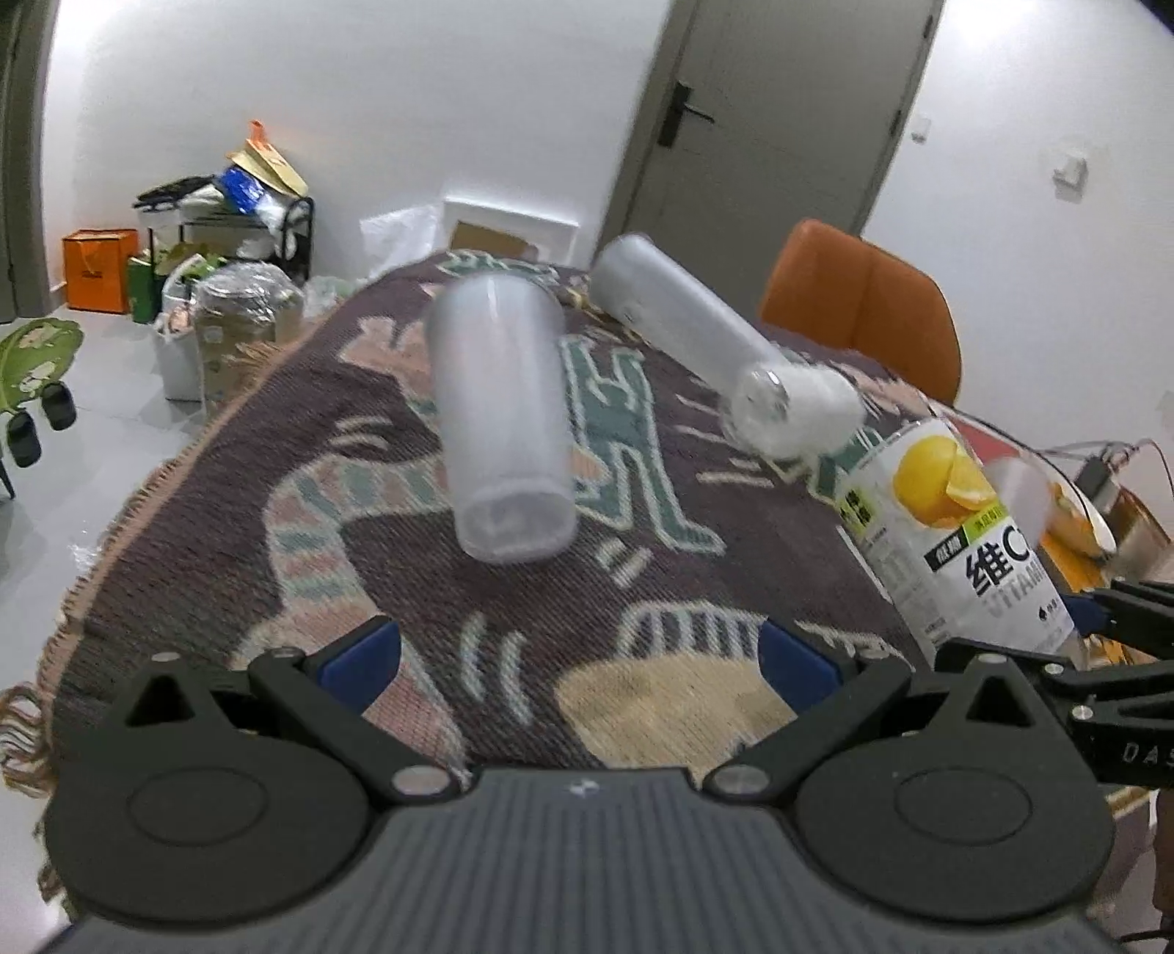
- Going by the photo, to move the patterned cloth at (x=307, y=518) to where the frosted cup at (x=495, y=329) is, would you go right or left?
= right
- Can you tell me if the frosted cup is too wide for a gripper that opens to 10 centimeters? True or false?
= false
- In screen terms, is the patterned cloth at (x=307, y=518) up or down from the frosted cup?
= down
